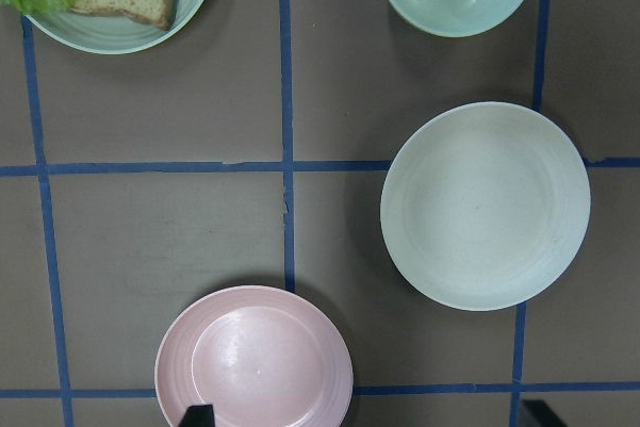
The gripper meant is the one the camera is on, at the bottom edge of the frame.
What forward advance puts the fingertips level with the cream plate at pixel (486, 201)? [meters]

0.341 meters

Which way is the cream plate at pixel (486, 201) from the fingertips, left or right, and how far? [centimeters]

14.9 centimeters to the right

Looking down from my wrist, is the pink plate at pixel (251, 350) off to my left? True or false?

true

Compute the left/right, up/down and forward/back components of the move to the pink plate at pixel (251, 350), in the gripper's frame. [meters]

0.091 meters to the left, 0.105 meters down, 0.362 meters forward

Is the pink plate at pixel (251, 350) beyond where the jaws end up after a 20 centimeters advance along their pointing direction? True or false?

true

